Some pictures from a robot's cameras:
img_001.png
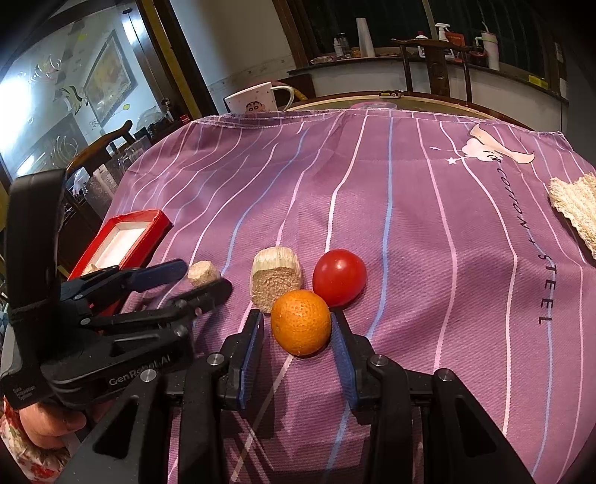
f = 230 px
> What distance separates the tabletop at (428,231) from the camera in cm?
13.1
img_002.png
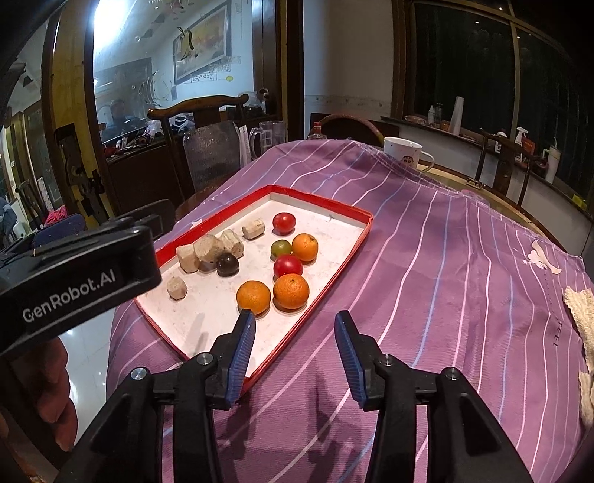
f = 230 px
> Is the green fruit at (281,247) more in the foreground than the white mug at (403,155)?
yes
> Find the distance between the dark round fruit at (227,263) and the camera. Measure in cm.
26.1
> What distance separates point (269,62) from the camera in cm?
120.3
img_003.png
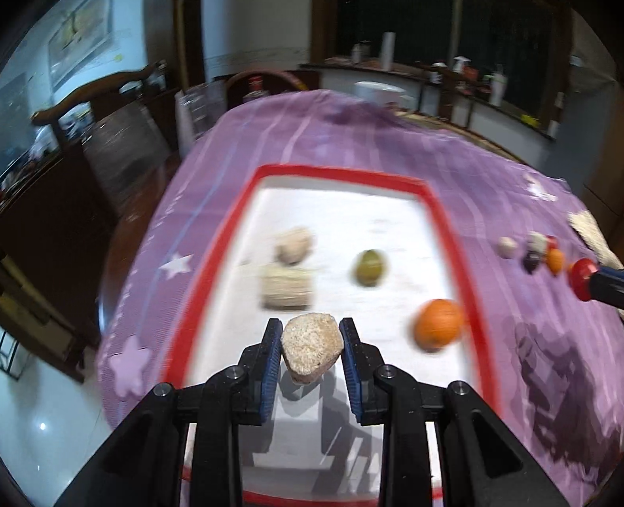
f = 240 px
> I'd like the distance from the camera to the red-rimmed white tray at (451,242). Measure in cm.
20.4
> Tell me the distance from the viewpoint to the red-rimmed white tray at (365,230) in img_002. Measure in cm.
28.9
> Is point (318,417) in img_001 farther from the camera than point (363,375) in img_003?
yes
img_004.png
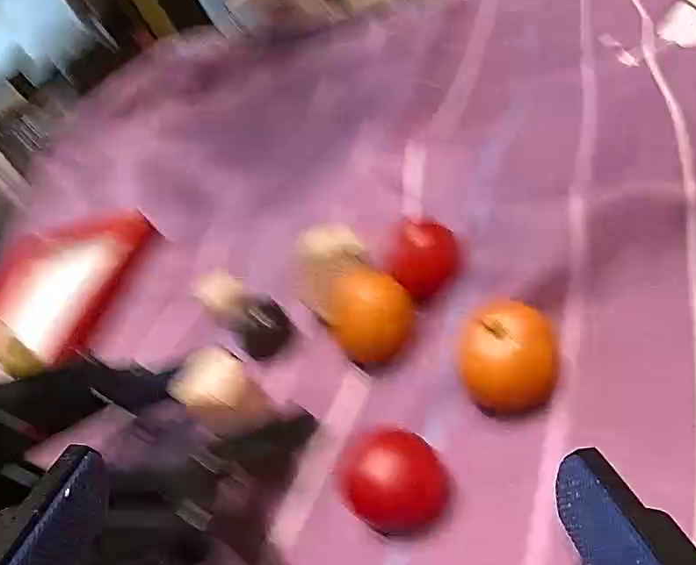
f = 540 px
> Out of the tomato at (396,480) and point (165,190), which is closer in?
tomato at (396,480)
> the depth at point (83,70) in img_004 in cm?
139.9
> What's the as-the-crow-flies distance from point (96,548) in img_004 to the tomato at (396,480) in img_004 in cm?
8.7
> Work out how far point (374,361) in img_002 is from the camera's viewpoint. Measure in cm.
7.7
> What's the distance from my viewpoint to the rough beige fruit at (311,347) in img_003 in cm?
9.6
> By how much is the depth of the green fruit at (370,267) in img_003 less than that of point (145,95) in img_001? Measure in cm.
89.9
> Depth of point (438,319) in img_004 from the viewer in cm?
21.2
